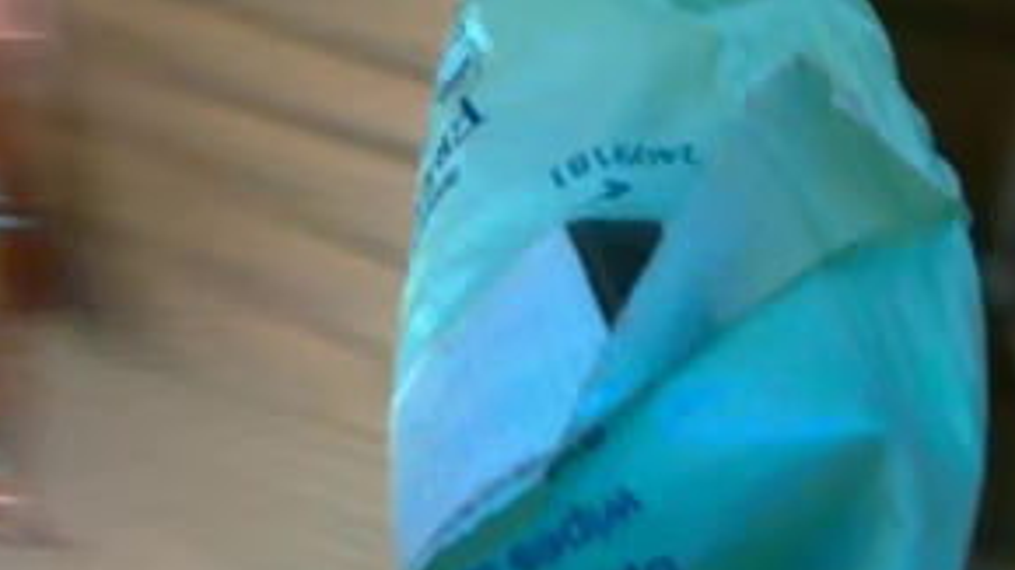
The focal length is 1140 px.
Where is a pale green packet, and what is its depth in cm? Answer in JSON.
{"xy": [691, 463], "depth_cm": 5.5}
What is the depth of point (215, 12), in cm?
10.7
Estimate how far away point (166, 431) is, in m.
0.15
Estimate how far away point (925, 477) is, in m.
0.06
